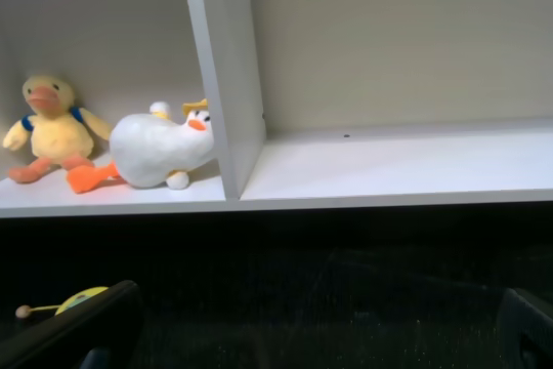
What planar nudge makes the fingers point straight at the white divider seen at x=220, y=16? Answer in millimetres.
left: 75 mm and up: 67 mm
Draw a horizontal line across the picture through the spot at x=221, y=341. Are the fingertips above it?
yes
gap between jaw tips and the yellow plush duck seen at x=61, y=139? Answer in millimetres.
~437 mm
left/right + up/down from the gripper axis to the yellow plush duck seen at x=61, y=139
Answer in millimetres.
left: 301 mm and down: 68 mm
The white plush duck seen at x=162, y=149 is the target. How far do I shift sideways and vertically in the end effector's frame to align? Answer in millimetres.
left: 143 mm and down: 49 mm
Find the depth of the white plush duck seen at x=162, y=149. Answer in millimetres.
~330 mm
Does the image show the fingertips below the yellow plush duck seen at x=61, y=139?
yes
